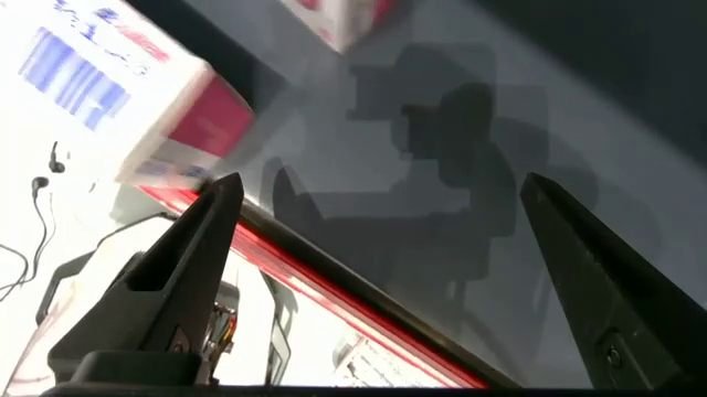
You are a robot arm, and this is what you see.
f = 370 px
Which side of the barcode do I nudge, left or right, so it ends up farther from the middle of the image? Right.
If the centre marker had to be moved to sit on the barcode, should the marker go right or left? Left.
